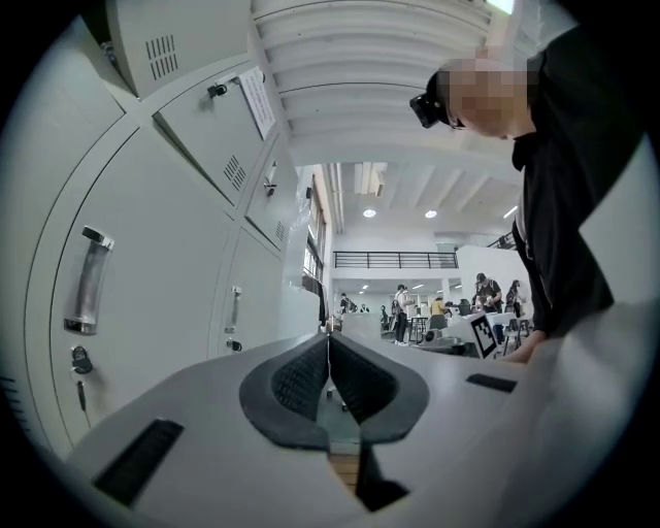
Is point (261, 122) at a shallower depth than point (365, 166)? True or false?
true
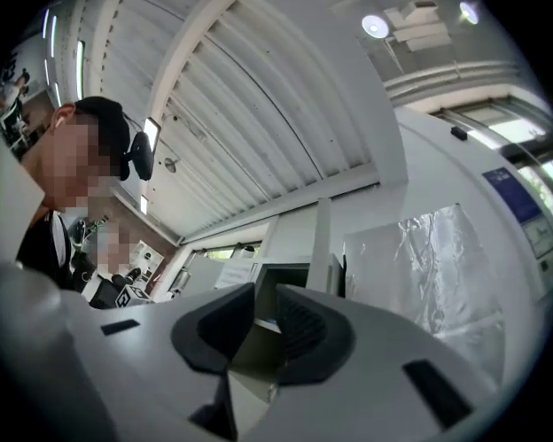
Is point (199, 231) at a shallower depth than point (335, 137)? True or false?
false
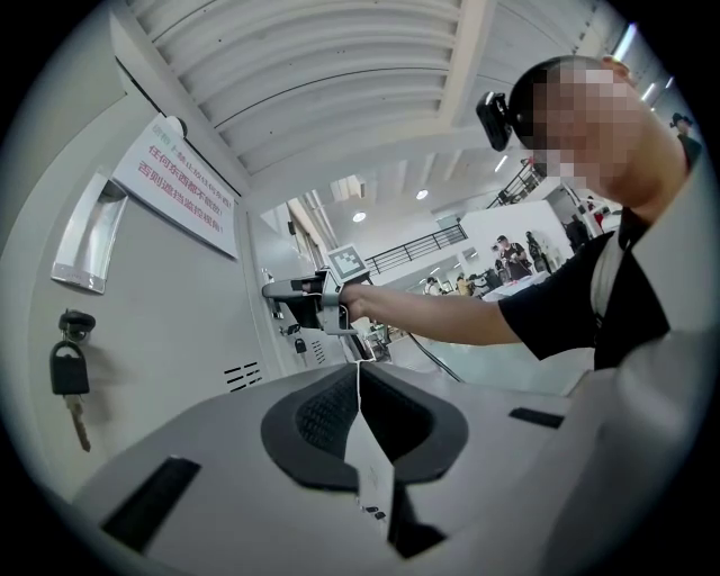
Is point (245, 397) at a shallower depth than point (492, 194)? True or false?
true
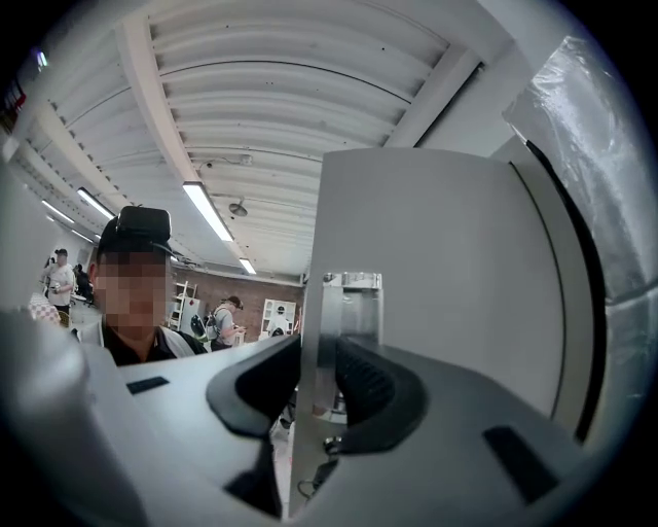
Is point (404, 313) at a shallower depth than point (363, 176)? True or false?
true
